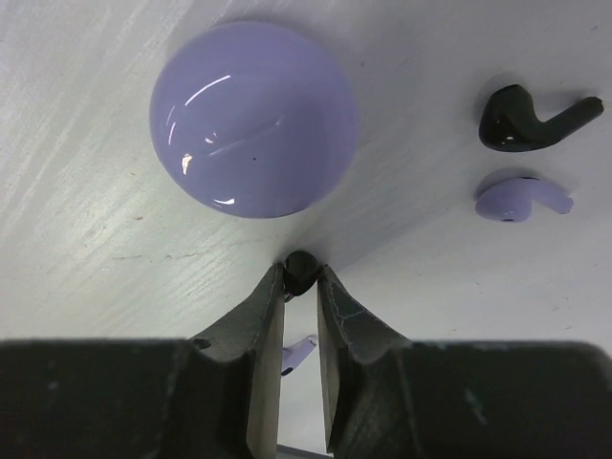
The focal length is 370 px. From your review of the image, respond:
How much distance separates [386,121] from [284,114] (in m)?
0.035

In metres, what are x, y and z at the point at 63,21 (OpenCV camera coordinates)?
(-0.053, -0.046, 0.081)

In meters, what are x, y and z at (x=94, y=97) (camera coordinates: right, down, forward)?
(-0.053, -0.034, 0.093)

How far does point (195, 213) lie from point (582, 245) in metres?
0.147

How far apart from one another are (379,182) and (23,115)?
100 mm

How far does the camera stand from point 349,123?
8.5 cm

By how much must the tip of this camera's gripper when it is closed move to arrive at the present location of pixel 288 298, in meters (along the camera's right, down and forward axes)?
(-0.005, 0.011, 0.005)

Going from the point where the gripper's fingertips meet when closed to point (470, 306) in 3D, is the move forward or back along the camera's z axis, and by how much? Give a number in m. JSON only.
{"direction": "forward", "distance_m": 0.024}

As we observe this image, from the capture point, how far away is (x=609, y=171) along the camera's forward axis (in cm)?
11.8

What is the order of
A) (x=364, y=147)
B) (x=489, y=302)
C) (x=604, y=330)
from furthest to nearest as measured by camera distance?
(x=604, y=330), (x=489, y=302), (x=364, y=147)

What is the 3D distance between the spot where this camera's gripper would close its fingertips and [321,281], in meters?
0.027

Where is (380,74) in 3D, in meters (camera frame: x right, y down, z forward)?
(0.018, -0.039, 0.092)

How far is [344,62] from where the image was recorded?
9.0 cm

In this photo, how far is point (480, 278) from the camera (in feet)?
0.517

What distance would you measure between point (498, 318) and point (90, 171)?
0.609 feet

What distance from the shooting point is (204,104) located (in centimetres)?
7.7

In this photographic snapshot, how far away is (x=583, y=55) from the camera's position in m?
0.091

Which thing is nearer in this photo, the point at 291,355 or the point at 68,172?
the point at 68,172

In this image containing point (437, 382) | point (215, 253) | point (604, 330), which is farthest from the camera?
point (604, 330)

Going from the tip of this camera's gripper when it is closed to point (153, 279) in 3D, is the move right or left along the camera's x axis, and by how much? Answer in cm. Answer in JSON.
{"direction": "left", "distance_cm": 5.9}

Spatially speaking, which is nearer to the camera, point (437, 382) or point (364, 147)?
point (437, 382)

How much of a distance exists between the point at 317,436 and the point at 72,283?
25.2 centimetres

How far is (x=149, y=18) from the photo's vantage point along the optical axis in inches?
3.18

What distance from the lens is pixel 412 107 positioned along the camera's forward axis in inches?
3.90

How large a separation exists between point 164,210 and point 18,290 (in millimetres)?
82

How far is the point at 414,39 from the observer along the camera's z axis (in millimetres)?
87
